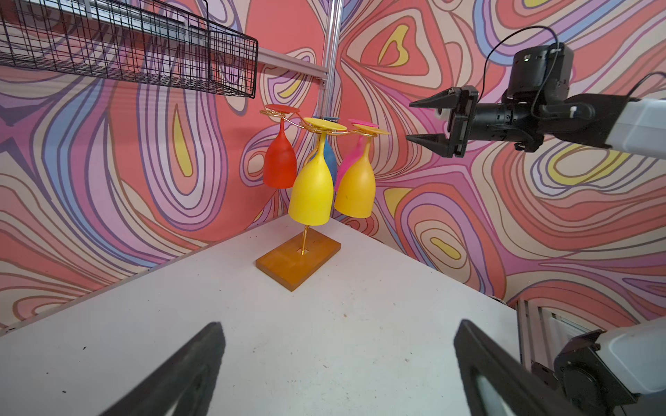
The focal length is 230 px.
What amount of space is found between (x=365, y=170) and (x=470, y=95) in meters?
0.210

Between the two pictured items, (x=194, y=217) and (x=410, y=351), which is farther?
(x=194, y=217)

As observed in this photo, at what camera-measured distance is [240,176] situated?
0.675 meters

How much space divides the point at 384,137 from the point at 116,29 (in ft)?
2.078

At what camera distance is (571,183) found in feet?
1.690

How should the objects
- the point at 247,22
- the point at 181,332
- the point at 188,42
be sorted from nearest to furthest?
1. the point at 181,332
2. the point at 188,42
3. the point at 247,22

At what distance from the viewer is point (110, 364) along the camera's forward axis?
13.69 inches

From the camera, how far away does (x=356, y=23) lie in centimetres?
70.9

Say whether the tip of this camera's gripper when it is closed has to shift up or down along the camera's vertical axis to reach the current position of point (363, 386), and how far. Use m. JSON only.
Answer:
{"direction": "down", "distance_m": 0.224}

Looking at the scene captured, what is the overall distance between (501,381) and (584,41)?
2.243ft

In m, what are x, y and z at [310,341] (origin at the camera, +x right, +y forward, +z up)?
(-0.045, 0.429, -0.236)

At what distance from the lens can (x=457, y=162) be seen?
0.635 metres

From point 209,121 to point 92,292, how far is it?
408 millimetres

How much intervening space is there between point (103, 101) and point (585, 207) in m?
0.975

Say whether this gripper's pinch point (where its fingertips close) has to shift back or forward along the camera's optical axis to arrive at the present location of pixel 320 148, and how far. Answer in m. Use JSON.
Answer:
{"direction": "forward", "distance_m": 0.322}

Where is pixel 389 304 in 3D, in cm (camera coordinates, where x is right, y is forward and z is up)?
(12.5, 53.6, -21.6)

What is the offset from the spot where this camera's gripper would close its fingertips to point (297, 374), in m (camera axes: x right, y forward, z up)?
(-0.061, 0.282, -0.207)

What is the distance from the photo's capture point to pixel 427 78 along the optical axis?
24.70 inches

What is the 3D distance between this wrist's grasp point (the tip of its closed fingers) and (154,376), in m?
0.058

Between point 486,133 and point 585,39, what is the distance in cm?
32.0

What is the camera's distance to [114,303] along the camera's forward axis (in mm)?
434

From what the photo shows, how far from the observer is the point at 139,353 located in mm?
368

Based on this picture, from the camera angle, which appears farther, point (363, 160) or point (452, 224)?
point (452, 224)

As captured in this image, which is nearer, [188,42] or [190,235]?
[188,42]

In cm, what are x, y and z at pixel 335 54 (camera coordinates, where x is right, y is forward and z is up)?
(0.2, 77.1, 46.5)

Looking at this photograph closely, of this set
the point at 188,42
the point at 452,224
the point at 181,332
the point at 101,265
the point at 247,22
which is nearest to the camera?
the point at 181,332

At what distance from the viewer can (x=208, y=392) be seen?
3.36 inches
